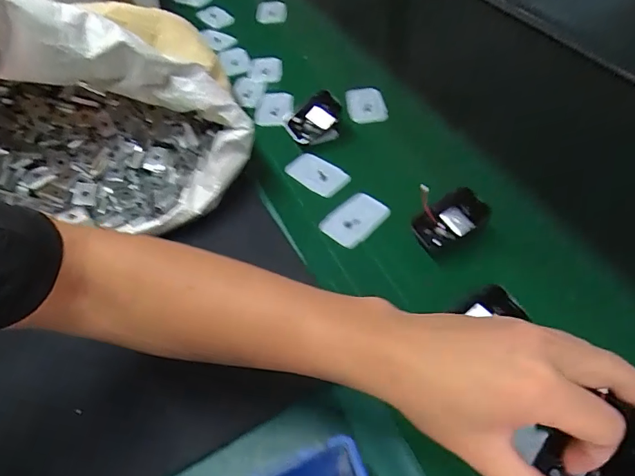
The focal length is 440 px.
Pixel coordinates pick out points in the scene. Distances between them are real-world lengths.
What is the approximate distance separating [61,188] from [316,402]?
347 millimetres

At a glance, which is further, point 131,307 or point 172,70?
point 172,70

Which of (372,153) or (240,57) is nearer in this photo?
(372,153)

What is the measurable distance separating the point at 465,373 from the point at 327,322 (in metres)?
0.079

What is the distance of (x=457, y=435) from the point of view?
0.227 meters

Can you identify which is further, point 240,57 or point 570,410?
point 240,57

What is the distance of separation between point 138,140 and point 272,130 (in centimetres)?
17.1

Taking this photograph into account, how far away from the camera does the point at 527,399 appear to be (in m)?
0.211

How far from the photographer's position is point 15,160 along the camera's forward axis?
46.1 cm

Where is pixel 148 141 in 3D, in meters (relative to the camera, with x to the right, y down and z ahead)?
(-0.190, -0.108, 0.496)

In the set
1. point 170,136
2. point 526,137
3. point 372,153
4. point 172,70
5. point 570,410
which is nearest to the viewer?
point 570,410

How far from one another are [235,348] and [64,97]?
420mm

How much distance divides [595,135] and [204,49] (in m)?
1.161

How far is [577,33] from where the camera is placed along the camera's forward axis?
41.60 inches

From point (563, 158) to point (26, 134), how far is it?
4.649 feet

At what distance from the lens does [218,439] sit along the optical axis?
336 millimetres

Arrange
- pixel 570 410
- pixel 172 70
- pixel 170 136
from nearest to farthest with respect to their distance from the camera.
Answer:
pixel 570 410 < pixel 172 70 < pixel 170 136

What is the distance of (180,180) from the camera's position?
18.71 inches

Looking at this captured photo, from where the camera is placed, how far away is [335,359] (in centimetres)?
25.1

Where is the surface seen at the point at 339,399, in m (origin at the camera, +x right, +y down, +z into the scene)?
(0.017, 0.127, 0.345)

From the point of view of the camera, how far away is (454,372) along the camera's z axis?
0.731 feet

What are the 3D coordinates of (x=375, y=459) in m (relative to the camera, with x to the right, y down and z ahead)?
(0.043, 0.164, 0.326)

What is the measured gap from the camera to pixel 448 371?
224 mm
